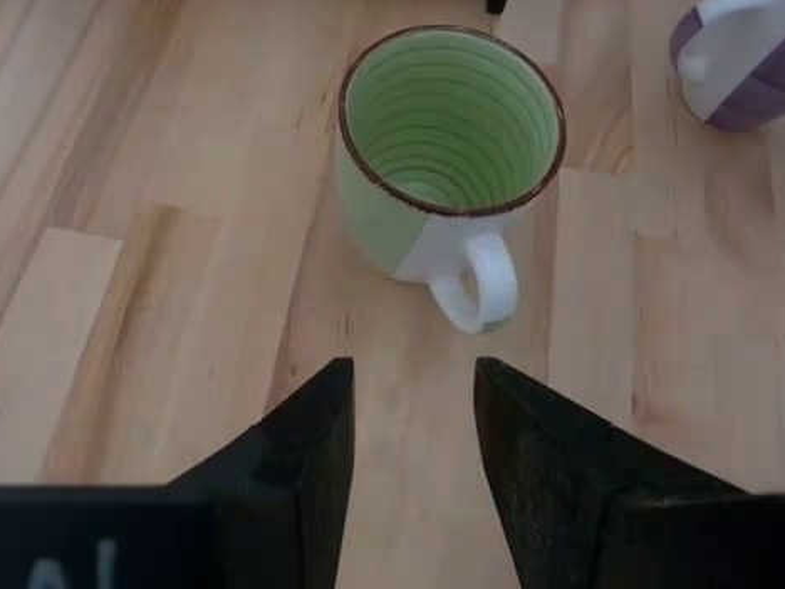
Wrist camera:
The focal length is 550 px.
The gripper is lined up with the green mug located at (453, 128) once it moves 2.7 cm right and 4.1 cm up.
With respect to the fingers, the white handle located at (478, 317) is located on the right.
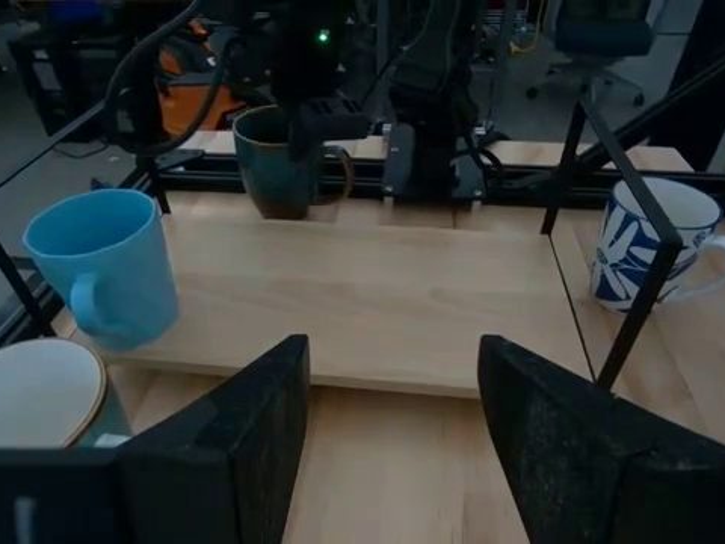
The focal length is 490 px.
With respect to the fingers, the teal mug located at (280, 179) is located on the left.
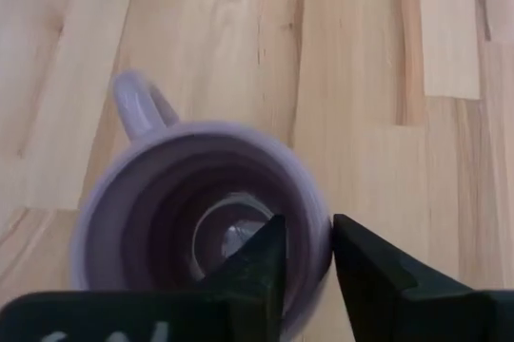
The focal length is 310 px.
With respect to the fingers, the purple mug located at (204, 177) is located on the left.
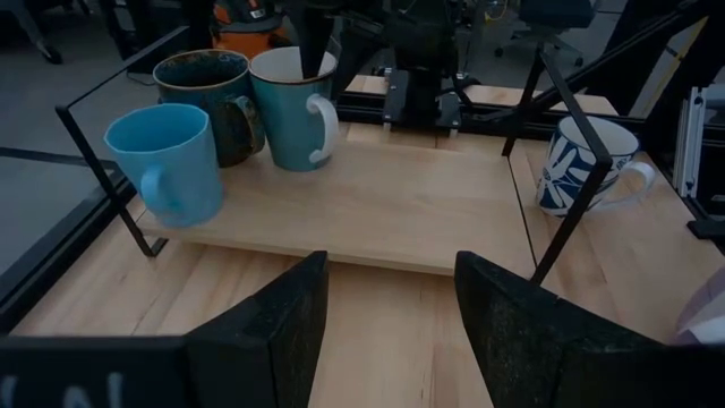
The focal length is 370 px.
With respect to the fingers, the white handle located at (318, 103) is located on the left.
